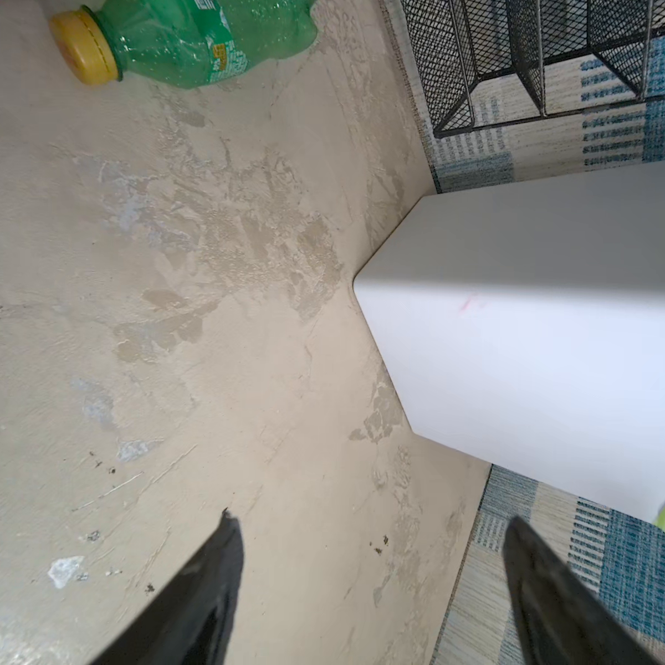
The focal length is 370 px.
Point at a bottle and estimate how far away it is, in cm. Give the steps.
Location: (184, 42)
Opposite edges: (57, 44), (310, 44)
Size in pixels = 310 - 57 = 253 px
Physical size ≈ 15.0 cm
Depth = focal length * physical size / size in pixels = 370 * 15.0 / 253 = 21.9 cm
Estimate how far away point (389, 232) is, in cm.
45.6
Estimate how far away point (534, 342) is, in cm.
31.0
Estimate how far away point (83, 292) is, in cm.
21.9
